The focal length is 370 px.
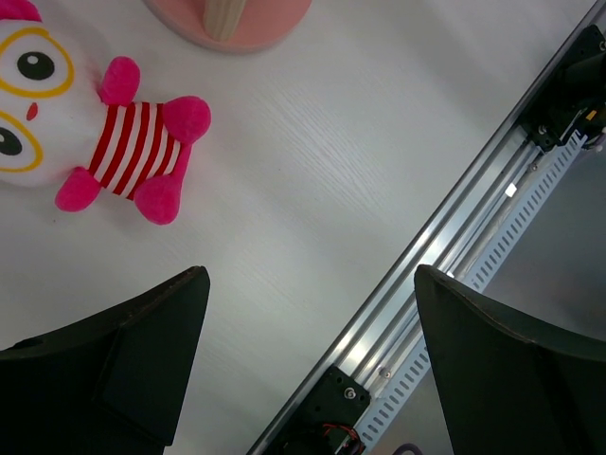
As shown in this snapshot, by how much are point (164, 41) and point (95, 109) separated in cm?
12.1

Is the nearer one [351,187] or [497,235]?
[351,187]

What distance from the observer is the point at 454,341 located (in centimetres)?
10.7

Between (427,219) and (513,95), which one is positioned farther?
(513,95)

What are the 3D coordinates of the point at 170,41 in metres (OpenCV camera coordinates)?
(-0.131, -0.179, 0.351)

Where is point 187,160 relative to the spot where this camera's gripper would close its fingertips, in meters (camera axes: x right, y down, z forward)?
(-0.110, -0.080, 0.184)

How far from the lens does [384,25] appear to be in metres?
0.427

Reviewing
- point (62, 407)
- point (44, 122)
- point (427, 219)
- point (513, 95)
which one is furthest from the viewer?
point (513, 95)

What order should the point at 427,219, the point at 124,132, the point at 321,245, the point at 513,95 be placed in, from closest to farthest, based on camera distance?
1. the point at 124,132
2. the point at 321,245
3. the point at 427,219
4. the point at 513,95

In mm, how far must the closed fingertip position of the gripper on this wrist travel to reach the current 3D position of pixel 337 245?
277

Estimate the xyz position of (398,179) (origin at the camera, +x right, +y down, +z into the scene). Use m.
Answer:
(0.109, -0.058, 0.447)

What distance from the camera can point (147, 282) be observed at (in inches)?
14.09

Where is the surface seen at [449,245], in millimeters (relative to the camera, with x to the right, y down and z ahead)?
(184, 22, 479)

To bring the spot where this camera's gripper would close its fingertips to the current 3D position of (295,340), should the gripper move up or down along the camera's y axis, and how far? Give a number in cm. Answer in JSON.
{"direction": "down", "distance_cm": 10.7}

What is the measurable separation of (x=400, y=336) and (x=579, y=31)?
1.674 ft

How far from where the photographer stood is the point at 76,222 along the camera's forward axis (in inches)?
13.16

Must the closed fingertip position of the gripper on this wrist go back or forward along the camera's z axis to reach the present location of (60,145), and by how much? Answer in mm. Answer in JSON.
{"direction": "forward", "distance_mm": 113}

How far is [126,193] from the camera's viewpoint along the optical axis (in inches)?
12.13

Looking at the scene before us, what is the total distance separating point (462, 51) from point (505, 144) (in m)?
0.137

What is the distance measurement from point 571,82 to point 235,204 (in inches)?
18.71

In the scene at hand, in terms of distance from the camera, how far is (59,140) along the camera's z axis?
0.260 meters

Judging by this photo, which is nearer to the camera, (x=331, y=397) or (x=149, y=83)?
(x=149, y=83)

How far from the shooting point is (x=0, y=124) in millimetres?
244

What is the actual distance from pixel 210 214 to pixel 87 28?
198mm

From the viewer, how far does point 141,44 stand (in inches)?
13.49

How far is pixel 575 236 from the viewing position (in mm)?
560

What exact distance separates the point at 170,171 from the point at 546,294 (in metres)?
0.547
